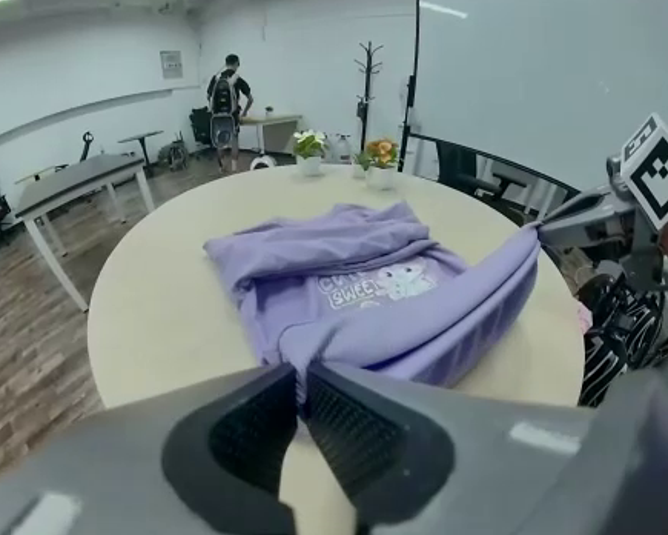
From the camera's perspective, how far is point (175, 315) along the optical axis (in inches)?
10.47

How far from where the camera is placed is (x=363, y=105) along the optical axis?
8.446 feet

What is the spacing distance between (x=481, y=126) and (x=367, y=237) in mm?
982

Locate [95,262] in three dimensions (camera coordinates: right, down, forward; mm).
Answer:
(-1933, -7, 1316)

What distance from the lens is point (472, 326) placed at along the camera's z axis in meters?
0.182

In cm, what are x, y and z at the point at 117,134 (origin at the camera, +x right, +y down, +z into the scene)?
(-362.6, -225.9, 253.7)

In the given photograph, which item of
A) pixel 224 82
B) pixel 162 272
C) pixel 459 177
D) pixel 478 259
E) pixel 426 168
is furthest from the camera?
pixel 426 168

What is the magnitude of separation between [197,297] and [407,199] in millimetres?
577

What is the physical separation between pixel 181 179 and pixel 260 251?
11.802 ft

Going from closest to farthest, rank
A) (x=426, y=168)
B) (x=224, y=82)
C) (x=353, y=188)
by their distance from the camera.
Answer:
(x=353, y=188) → (x=224, y=82) → (x=426, y=168)

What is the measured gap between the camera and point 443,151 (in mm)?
1259

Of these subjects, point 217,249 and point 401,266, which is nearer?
point 217,249

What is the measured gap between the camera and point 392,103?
8.225ft

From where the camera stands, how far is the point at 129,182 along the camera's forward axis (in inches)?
111.08

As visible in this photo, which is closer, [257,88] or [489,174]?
[489,174]

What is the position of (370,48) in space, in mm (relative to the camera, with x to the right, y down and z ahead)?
(550, -2623, 2151)

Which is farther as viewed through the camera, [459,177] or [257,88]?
[257,88]

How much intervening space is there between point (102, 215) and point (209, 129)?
2813 millimetres

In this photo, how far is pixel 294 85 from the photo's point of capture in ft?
9.522

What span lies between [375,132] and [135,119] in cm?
410.6

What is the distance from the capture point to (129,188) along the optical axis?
2590 mm

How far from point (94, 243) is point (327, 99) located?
11.160 feet

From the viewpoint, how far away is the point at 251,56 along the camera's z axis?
282.6 cm
